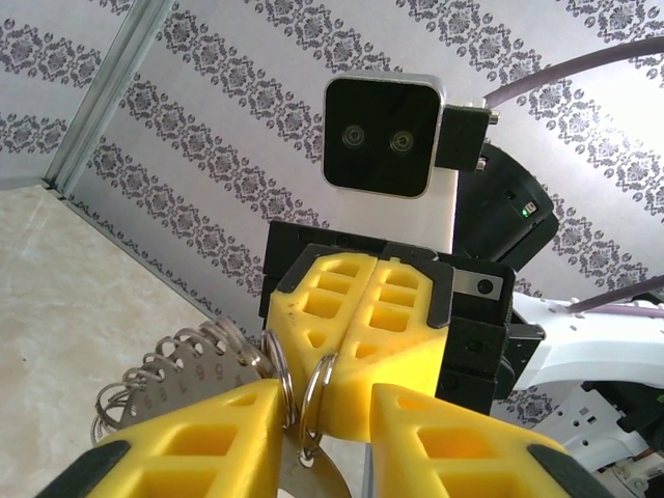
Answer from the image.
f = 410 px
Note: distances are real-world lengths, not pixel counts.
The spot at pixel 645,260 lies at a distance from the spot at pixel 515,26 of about 42.9 centimeters.
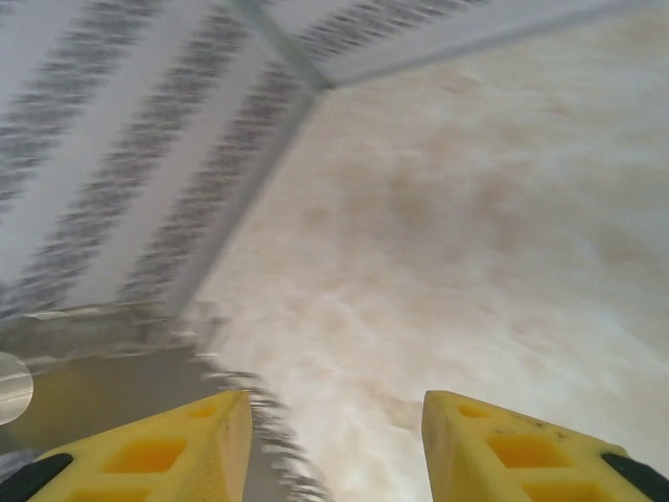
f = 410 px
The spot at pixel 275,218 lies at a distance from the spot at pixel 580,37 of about 46.7 centimeters.
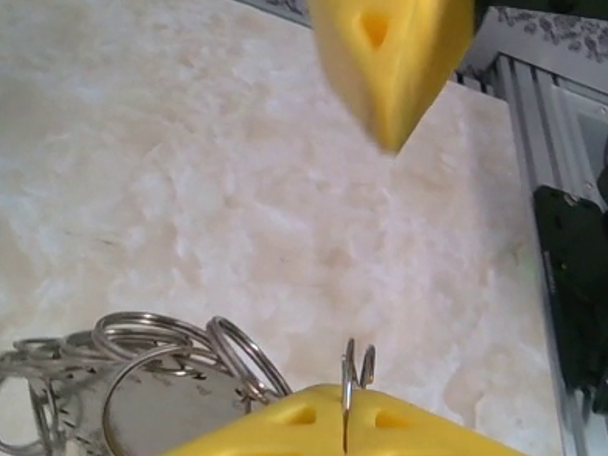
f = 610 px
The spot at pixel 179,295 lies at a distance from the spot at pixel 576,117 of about 50.4 centimeters.
